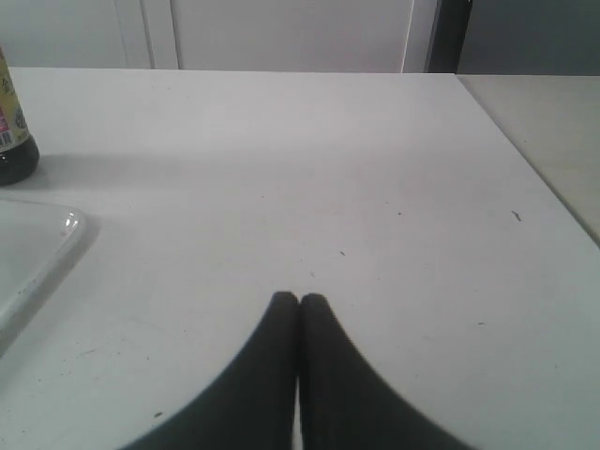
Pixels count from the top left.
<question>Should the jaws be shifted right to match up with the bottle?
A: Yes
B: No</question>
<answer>B</answer>
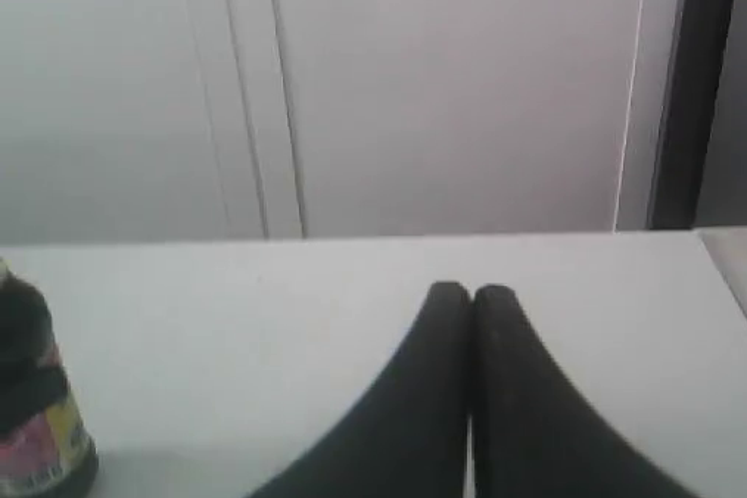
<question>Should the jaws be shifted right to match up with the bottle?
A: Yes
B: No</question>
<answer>B</answer>
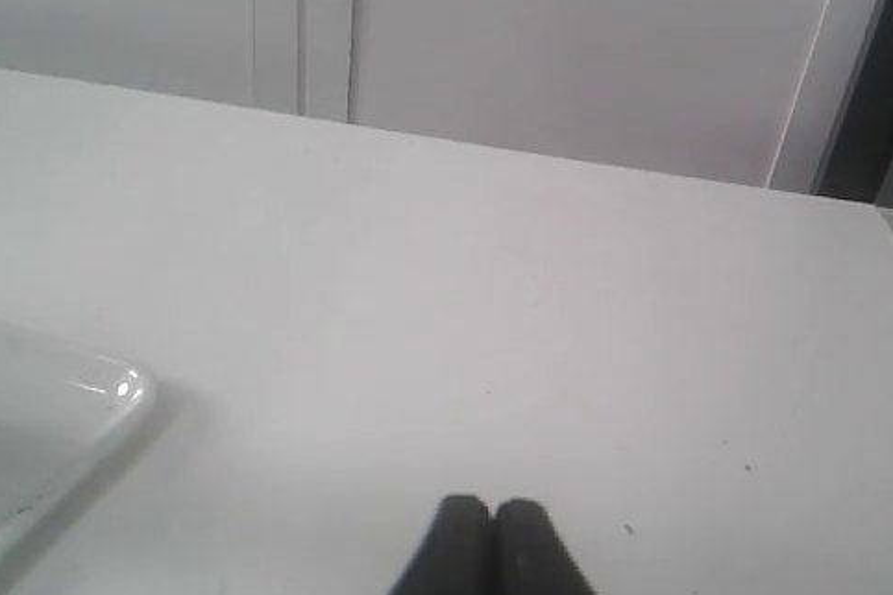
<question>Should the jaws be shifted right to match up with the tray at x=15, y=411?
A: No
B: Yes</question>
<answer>A</answer>
